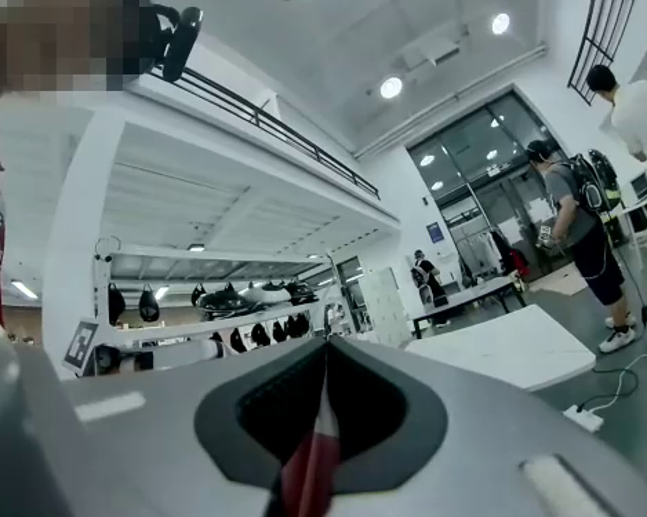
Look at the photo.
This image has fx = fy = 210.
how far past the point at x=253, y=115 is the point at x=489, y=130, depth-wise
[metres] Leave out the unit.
1.59

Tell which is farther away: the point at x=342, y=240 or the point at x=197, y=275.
point at x=342, y=240

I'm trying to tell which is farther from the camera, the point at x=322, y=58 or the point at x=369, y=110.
point at x=369, y=110

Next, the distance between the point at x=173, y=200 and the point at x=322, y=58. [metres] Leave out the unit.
3.97

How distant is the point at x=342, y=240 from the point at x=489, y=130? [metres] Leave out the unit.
4.82

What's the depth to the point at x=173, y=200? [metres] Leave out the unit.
2.08

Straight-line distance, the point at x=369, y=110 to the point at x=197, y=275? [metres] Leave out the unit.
5.68

